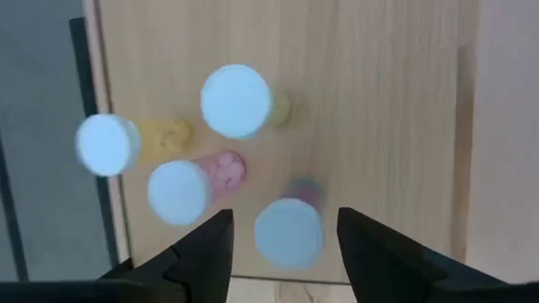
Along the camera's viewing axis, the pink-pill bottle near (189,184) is 12cm out.
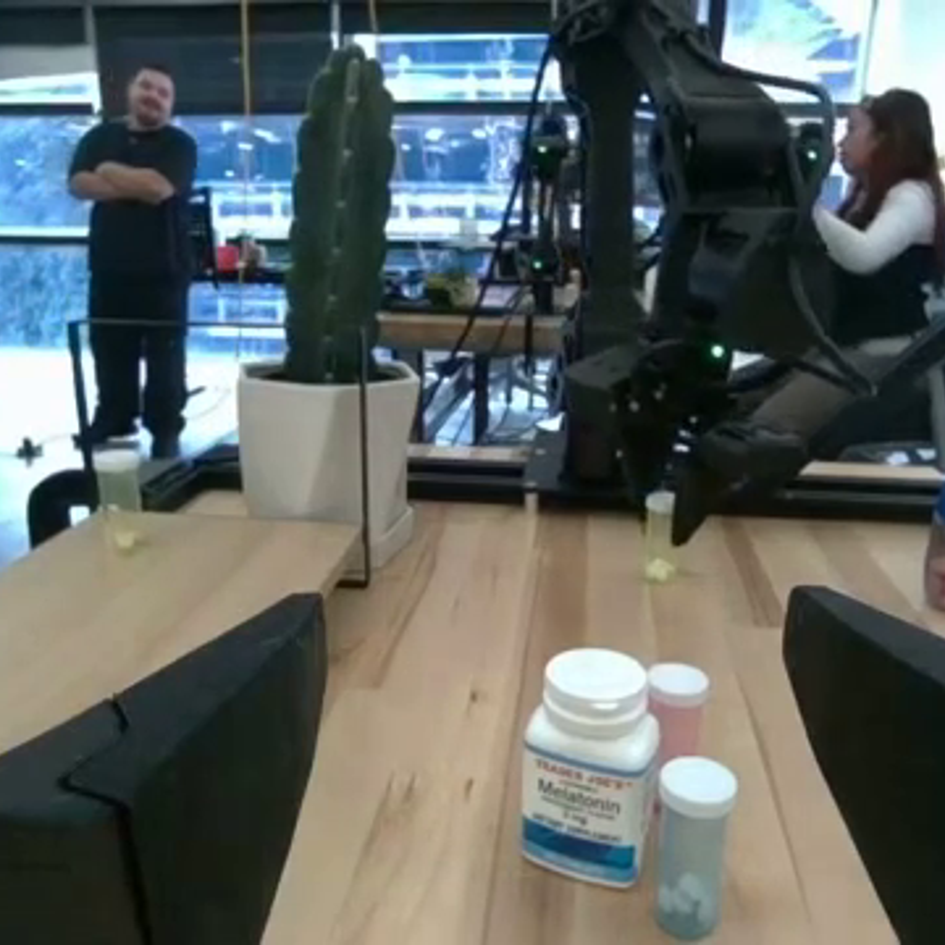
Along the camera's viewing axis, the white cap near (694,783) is 30cm out.
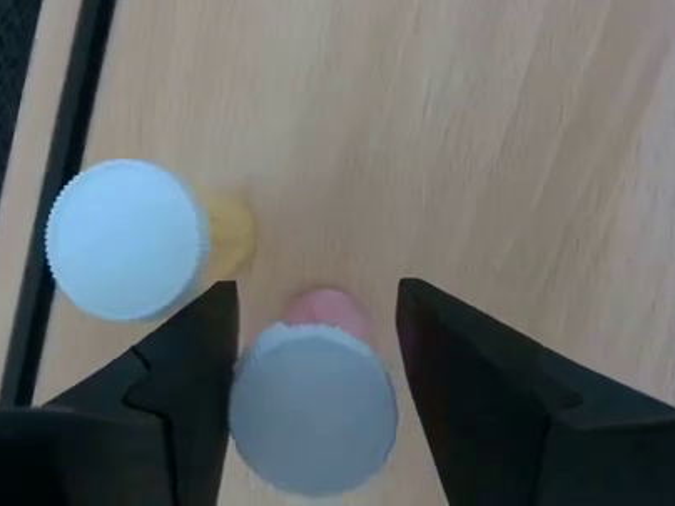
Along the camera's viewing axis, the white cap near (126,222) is 9cm out.
